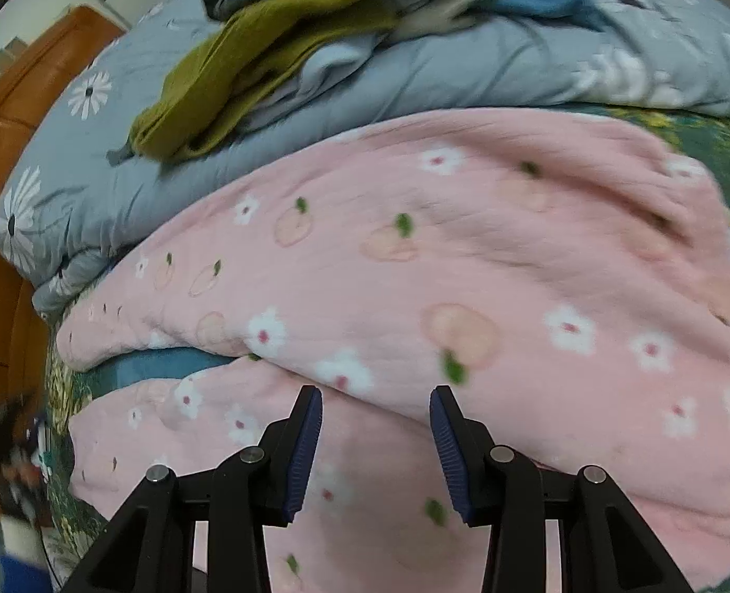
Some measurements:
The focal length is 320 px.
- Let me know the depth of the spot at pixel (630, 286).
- Depth: 0.14 meters.
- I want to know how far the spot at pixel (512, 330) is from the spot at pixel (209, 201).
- Roughly 0.31 meters.
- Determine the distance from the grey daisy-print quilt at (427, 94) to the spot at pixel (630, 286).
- Close to 0.21 meters.
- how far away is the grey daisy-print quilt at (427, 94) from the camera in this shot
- About 0.23 meters.
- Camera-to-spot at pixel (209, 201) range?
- Somewhere near 0.30 meters.
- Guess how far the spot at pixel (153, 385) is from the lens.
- Roughly 0.27 meters.
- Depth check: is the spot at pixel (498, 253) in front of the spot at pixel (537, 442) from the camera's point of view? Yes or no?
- no
